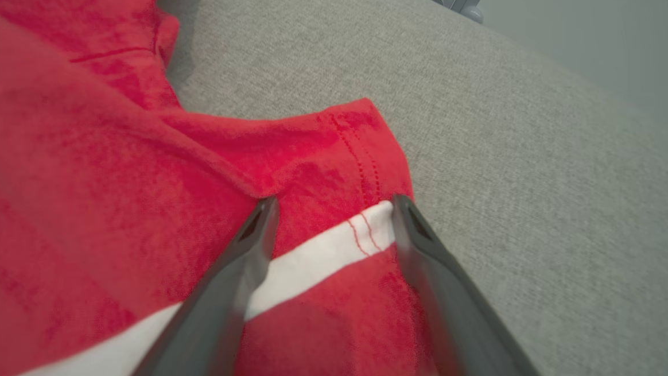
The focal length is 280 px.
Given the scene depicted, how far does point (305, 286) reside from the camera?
0.088 meters

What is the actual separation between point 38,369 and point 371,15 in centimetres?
20.2

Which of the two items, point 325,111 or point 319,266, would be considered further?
point 325,111

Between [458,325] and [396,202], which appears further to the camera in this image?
[396,202]

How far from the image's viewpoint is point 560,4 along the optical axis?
1.183 ft

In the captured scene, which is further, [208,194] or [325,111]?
[325,111]

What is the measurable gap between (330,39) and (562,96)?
13.9cm

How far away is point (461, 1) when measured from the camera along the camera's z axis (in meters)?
0.415

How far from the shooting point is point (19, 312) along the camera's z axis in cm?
7.0

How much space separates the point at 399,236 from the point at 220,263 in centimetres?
5.6

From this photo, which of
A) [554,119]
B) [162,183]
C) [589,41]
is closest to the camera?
[162,183]

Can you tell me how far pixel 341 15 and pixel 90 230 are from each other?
15.4cm

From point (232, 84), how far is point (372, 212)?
0.080 meters

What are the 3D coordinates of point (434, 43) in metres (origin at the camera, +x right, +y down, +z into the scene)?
(0.058, -0.084, 0.162)

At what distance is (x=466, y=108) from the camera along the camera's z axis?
0.139m

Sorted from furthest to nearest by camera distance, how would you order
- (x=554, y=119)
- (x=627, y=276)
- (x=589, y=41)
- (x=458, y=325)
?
(x=589, y=41), (x=554, y=119), (x=627, y=276), (x=458, y=325)

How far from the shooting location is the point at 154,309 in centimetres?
7.9

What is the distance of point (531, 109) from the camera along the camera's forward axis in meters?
0.151

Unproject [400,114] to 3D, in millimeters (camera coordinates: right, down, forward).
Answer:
(30, -33, 128)

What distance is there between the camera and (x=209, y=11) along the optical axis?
13.6 cm

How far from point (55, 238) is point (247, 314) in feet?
0.204

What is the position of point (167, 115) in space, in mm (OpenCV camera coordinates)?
(-59, -26, 96)

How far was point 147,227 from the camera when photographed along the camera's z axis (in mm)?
85
